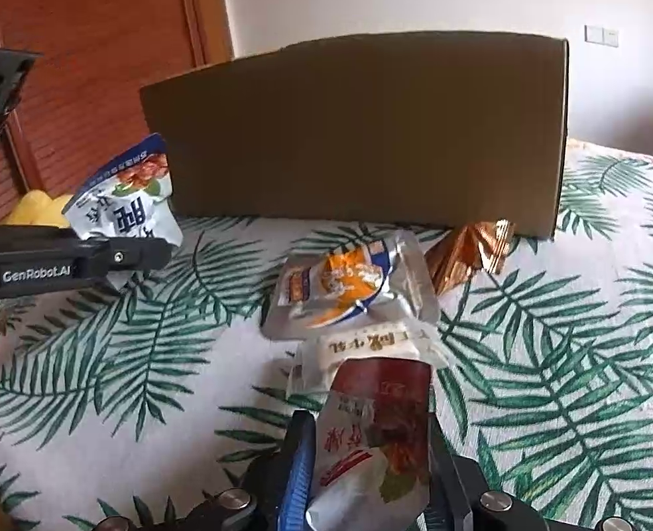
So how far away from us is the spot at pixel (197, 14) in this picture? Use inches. 44.2 in.
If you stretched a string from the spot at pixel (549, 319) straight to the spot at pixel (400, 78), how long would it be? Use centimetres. 14.8 cm.
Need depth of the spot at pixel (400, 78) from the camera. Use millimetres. 206 mm.
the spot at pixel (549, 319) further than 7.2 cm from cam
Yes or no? Yes.
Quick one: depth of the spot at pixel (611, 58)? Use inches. 55.4 in.
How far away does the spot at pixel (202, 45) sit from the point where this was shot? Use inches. 46.4 in.
